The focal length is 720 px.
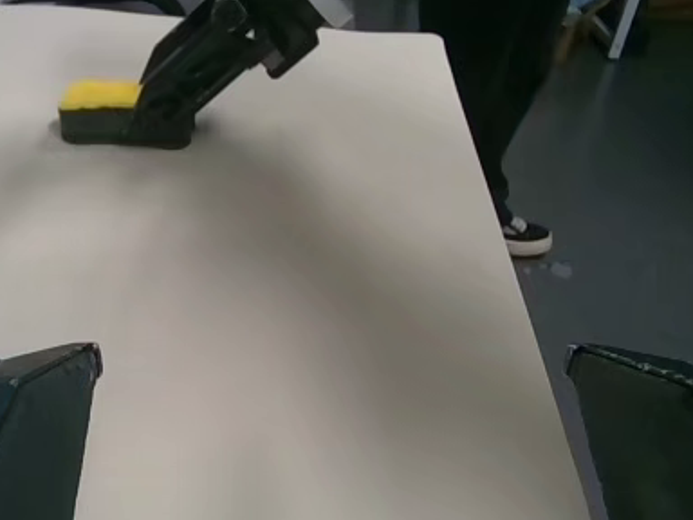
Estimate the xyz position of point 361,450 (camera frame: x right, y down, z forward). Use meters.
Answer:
(0.005, 0.063, 0.232)

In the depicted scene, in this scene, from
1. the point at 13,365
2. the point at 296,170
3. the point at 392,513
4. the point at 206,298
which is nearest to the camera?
the point at 13,365

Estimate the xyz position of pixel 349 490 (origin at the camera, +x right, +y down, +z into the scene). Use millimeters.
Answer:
(1, 72, 218)

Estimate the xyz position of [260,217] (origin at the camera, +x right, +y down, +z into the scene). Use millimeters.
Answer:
(-41, -20, 336)

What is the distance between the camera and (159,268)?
11.61 inches

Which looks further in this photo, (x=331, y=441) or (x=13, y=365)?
(x=331, y=441)

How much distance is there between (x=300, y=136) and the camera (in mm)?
402

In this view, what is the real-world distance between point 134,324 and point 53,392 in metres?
0.192

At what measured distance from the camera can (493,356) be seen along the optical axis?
279 mm

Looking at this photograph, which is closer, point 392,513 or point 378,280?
point 392,513

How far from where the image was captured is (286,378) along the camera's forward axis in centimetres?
25.2

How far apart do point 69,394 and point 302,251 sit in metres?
0.235

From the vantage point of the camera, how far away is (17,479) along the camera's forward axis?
6.6 cm

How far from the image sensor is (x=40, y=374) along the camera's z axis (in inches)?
3.01

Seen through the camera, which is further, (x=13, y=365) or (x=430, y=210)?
(x=430, y=210)

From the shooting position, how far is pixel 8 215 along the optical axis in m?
0.311

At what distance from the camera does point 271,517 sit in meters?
0.205

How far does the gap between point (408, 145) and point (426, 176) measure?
0.033 metres

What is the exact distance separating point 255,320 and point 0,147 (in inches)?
7.29

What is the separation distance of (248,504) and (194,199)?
175mm

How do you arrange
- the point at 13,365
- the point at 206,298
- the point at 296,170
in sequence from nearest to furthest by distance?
the point at 13,365 < the point at 206,298 < the point at 296,170

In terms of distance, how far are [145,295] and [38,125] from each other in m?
0.162

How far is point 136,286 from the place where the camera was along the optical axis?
28.2cm
